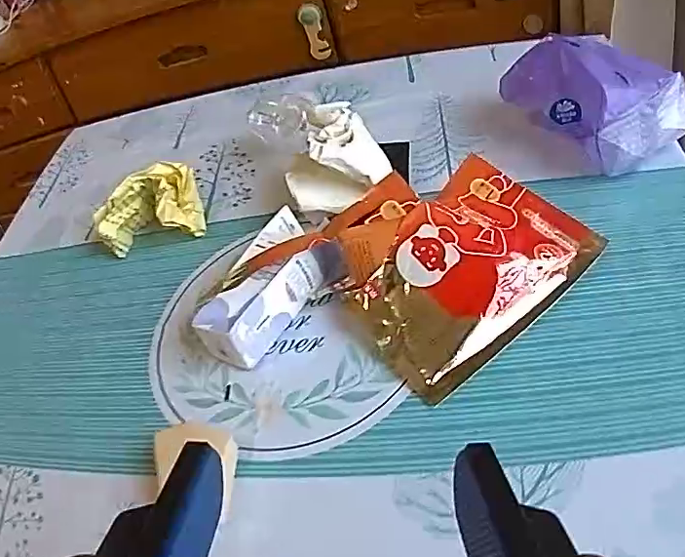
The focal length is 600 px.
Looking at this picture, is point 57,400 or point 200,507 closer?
point 200,507

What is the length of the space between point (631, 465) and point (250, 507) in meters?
0.208

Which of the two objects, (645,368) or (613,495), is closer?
(613,495)

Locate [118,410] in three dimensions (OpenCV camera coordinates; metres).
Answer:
(-0.154, 0.090, 0.386)

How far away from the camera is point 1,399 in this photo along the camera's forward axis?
42.0 cm

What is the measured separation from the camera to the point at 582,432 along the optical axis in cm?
29.8

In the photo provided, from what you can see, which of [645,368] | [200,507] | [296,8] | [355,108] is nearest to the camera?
[200,507]

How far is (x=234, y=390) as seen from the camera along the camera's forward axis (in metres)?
0.376

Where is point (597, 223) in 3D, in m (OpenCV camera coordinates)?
(0.182, -0.040, 0.400)

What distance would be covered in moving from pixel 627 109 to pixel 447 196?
0.489ft

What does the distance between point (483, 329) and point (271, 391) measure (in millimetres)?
136

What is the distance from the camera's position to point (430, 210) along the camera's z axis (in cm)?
38.2

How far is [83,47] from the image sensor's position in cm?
89.4

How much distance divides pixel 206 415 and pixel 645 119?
371 millimetres

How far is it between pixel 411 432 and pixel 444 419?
20 millimetres

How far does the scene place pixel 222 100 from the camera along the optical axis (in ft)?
2.174

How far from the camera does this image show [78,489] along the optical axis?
0.347 metres

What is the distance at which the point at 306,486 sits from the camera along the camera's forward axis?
1.040ft

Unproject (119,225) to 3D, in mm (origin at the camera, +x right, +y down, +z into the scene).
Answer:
(-192, -46, 491)

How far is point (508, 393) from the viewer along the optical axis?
0.327 metres

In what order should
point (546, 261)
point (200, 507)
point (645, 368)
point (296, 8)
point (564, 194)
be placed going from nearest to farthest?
point (200, 507) → point (645, 368) → point (546, 261) → point (564, 194) → point (296, 8)

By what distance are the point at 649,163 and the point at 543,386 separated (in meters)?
0.229

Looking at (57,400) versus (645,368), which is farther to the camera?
(57,400)
